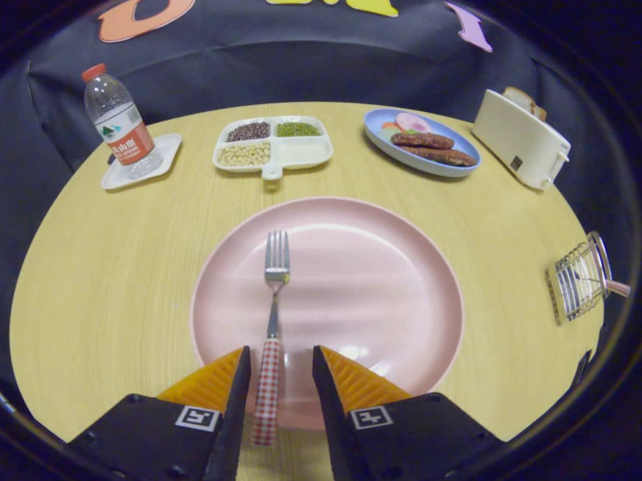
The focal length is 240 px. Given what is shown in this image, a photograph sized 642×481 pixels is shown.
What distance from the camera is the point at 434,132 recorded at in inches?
15.02

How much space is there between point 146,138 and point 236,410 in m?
0.36

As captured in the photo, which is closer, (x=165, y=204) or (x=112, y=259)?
(x=112, y=259)

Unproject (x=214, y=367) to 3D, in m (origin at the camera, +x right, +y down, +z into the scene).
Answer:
(-0.055, 0.079, 0.101)

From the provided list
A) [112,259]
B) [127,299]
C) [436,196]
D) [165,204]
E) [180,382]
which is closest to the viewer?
[180,382]

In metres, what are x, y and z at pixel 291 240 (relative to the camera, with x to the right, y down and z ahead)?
(-0.026, 0.000, 0.210)

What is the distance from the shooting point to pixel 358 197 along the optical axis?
26.8 centimetres

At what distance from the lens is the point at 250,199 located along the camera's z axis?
0.25 meters

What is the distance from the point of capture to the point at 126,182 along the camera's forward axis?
0.25 metres

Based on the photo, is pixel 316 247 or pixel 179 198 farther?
pixel 179 198

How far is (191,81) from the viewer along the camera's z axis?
391 mm

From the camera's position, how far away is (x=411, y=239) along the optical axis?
20.7 centimetres

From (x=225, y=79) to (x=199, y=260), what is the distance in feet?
1.80

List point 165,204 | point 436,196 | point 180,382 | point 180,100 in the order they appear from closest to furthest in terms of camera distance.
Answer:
point 180,382 → point 165,204 → point 436,196 → point 180,100

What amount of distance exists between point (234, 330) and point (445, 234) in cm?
24.0

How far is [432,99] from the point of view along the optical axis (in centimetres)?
55.0

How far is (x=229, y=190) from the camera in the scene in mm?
260

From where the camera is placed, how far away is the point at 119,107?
0.16 m

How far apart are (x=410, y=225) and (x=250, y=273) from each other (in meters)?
0.15

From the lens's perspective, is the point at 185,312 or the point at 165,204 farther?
the point at 165,204

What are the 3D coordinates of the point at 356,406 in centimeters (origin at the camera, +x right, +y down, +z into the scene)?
(1.8, 7.6, 7.2)

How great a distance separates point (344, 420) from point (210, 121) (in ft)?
1.75

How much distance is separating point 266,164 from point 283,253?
0.14 metres
